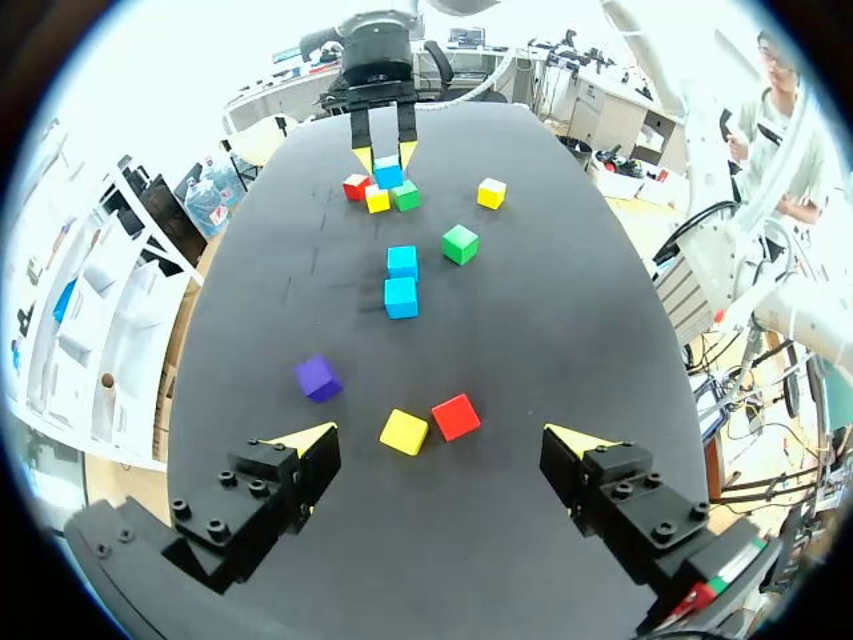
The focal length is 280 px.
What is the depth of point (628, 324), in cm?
28.3
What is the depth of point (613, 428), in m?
0.230
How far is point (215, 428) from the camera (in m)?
0.233
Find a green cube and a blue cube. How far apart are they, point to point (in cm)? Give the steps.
Green cube: pixel (460, 243), depth ~ 30.1 cm
Blue cube: pixel (401, 292), depth ~ 27.4 cm
Difference across the image ~ 8.4 cm
Depth difference = 30.1 - 27.4 = 2.7 cm
Total distance = sqrt(difference across the image**2 + depth difference**2) = sqrt(8.4**2 + 2.7**2) = 8.8 cm
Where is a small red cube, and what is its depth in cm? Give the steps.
Pixel: (457, 419)
Edge pixels: (447, 400), (464, 434)
Apparent span = sqrt((464 - 447)**2 + (434 - 400)**2) = 38 px
Actual span ~ 3.1 cm
Distance = focal length * actual span / apparent span = 280 * 3.1 / 38 = 22.8 cm
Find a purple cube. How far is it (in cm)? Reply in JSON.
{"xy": [317, 380], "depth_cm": 23.3}
